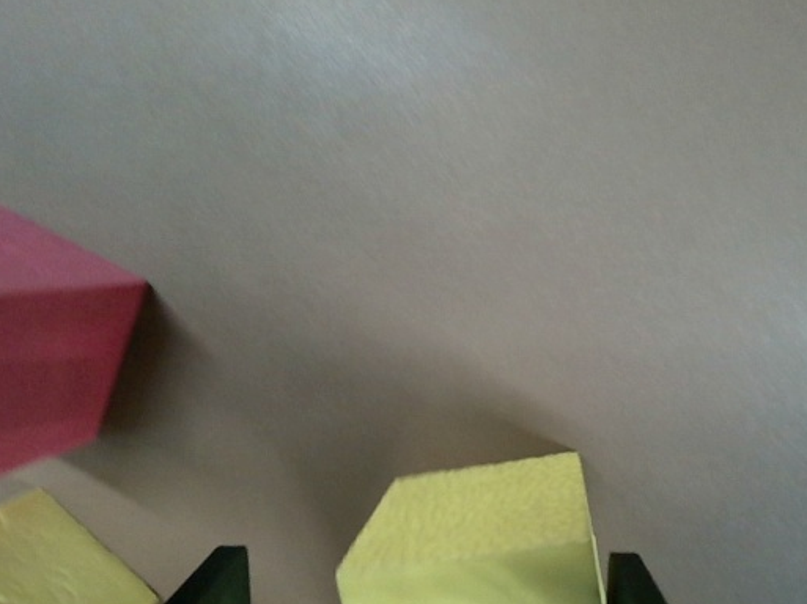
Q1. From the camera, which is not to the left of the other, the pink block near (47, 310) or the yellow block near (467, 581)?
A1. The yellow block

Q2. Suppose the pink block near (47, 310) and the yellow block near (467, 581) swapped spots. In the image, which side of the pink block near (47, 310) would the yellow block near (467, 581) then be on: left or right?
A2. Left

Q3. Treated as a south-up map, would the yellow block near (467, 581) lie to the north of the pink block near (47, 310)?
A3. Yes

